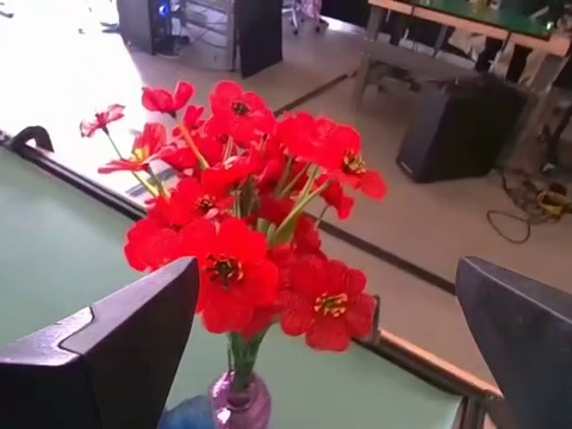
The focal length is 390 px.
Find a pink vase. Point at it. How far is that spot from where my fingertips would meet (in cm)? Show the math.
Where the fingertips would meet: at (338, 275), depth ≈ 10.9 cm
Pink vase: at (243, 406), depth ≈ 32.4 cm
Forward = object depth - fingertip depth = 32.4 - 10.9 = 21.5 cm
Right of the fingertips ≈ -5.9 cm
Down from the fingertips ≈ 14.8 cm
Total distance = √(forward² + right² + down²) = √(21.5² + (-5.9)² + 14.8²) = 26.8 cm
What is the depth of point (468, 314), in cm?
10.1
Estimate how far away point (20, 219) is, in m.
0.590
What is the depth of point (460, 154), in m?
2.345
